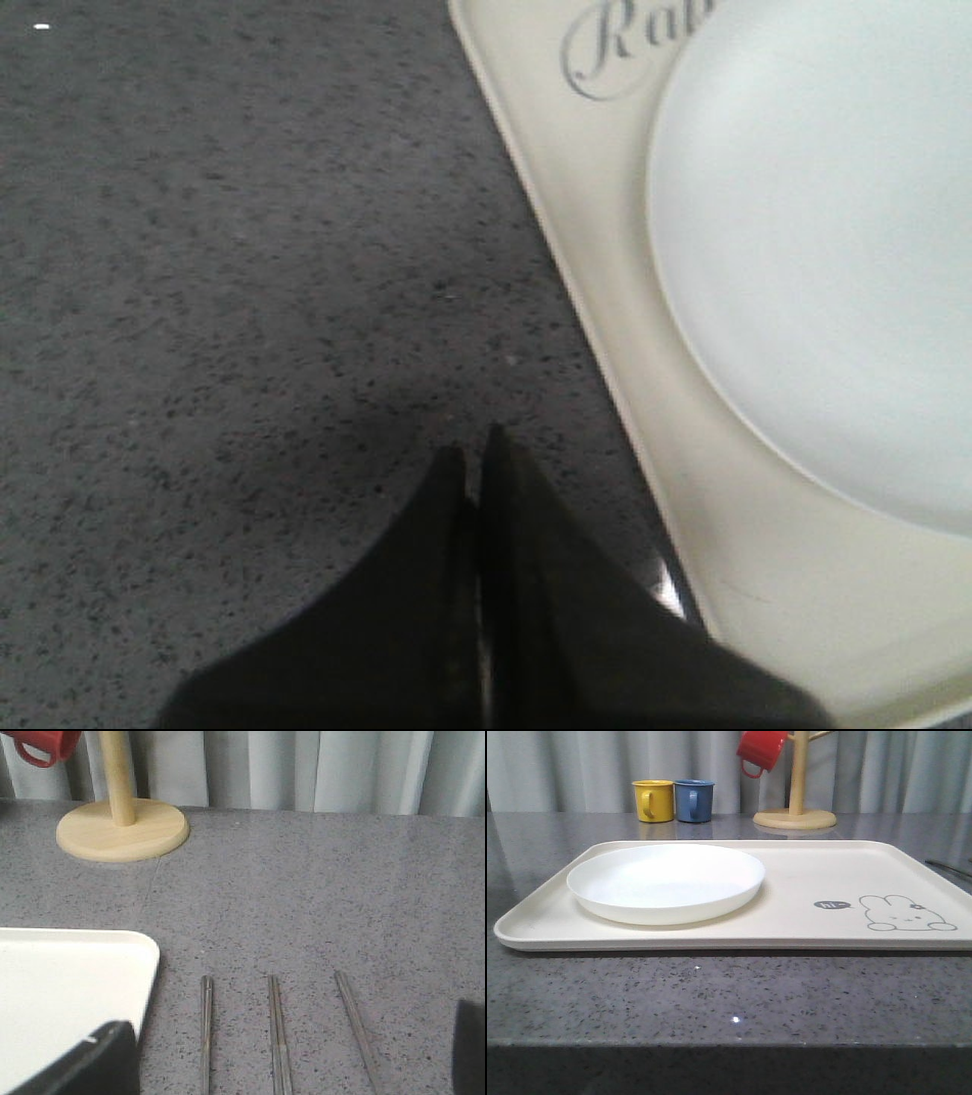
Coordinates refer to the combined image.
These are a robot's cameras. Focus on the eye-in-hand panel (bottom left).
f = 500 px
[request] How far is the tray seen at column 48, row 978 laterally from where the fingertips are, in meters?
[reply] My estimate is 0.195 m to the left.
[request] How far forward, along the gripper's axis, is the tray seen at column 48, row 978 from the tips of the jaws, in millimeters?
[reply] 258 mm forward.
